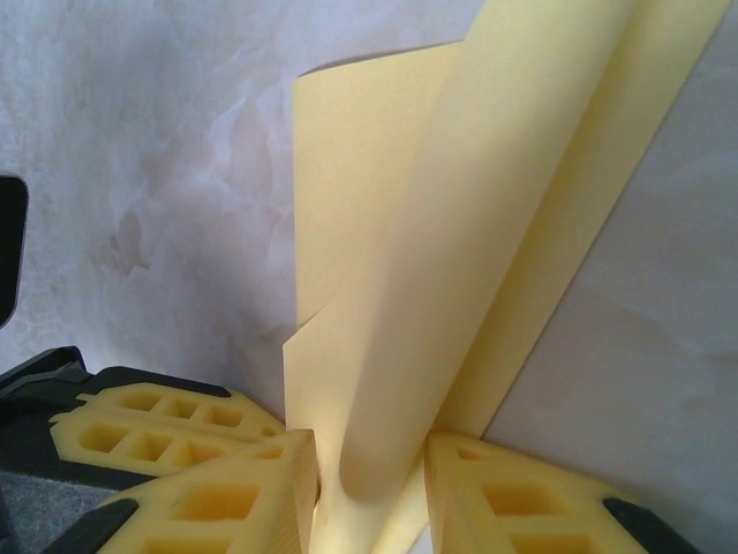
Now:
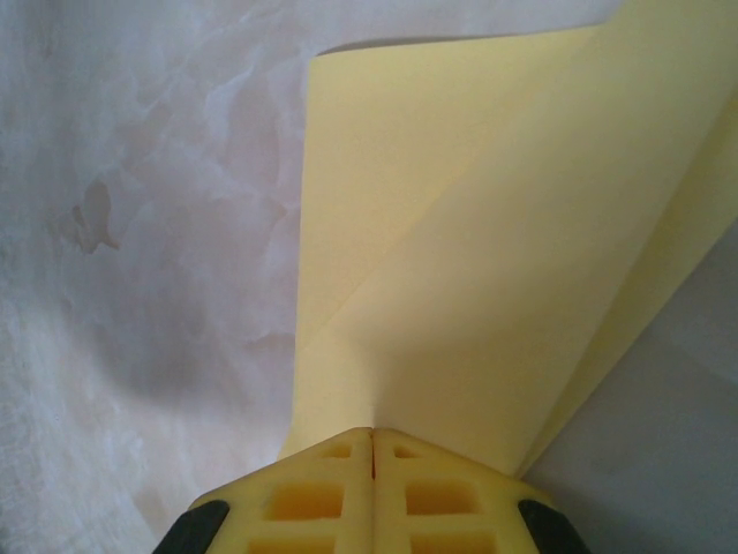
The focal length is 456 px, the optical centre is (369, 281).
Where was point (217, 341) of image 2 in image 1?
[235, 339]
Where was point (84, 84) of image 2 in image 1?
[113, 128]
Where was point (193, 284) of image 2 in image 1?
[212, 291]
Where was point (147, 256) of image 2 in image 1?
[173, 272]
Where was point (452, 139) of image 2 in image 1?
[403, 136]
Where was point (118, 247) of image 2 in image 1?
[149, 267]
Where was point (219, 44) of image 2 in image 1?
[218, 80]
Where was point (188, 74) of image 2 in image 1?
[195, 108]
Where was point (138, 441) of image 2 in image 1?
hidden
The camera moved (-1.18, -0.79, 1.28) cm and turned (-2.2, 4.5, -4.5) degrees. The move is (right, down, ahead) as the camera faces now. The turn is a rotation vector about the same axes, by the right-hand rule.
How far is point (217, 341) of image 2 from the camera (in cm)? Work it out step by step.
Match in image 1: (235, 339)
Lens distortion: small
Corrected for the turn = (235, 339) rotated by (2.2, -4.5, 4.5) degrees = (192, 310)
Disparity in y = 310 - 341 = -31 px
Pixels from centre = 310 - 281 = 29 px
Depth = (focal length · move down - pixels from centre · move ahead) / disparity = (456 · (-0.79) - 29 · 1.28) / (-31) = (-360.24 - 37.12) / (-31) = -397.36 / (-31) = 12.8 cm
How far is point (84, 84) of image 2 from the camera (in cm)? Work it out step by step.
Match in image 1: (113, 128)
Lens distortion: small
Corrected for the turn = (113, 128) rotated by (2.2, -4.5, 4.5) degrees = (74, 78)
Disparity in x = 74 - 84 = -10 px
Pixels from centre = 74 - 369 = -295 px
Depth = (focal length · move right - pixels from centre · move ahead) / disparity = (456 · (-1.18) - (-295) · 1.28) / (-10) = (-538.08 - (-377.6)) / (-10) = -160.48 / (-10) = 16.0 cm
